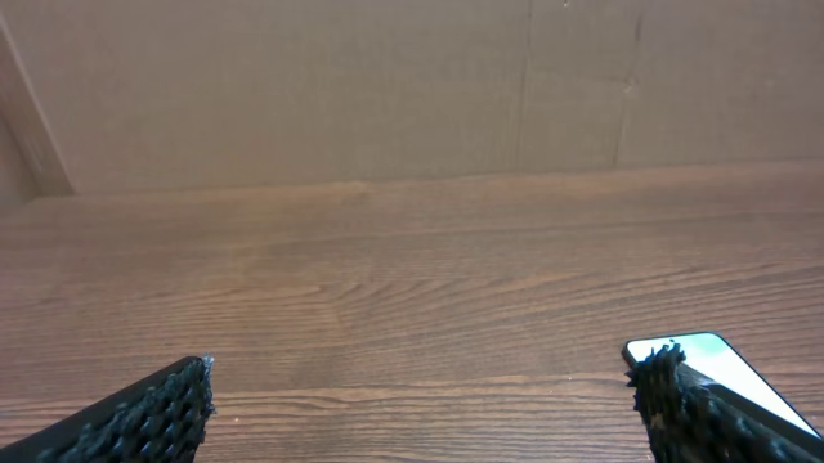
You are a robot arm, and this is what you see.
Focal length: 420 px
Laterally, the phone lies away from the gripper tips by 21.7 centimeters to the right.
In the gripper's forward direction, the gap from the tips to the phone measures 16.4 centimeters.
